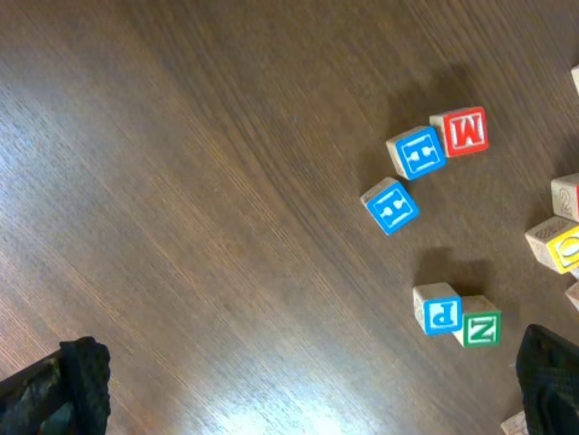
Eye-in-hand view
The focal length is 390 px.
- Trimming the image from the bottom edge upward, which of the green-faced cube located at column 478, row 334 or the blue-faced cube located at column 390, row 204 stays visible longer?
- the blue-faced cube
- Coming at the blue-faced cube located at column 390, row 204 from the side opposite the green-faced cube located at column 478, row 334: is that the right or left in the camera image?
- left
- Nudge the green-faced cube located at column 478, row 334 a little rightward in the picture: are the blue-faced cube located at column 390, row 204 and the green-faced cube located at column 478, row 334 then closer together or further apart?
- further apart
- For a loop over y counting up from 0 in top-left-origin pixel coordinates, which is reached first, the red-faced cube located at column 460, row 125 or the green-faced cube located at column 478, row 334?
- the red-faced cube
